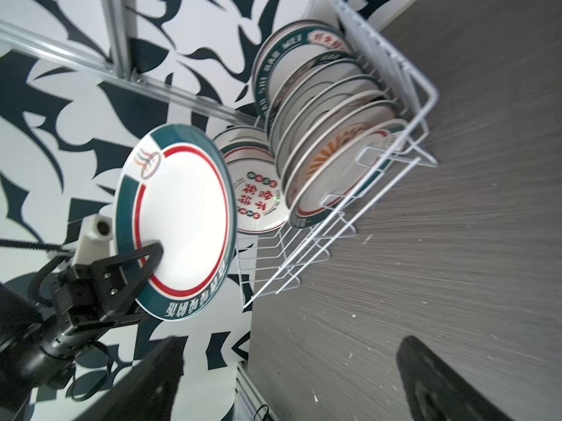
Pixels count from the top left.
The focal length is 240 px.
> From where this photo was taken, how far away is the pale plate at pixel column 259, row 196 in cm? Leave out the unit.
50.6
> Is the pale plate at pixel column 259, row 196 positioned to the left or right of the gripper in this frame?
left
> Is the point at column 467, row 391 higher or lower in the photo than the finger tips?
lower
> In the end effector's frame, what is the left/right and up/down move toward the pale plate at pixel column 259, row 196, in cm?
8.2 left, then 11.0 down
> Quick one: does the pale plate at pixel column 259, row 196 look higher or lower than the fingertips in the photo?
higher
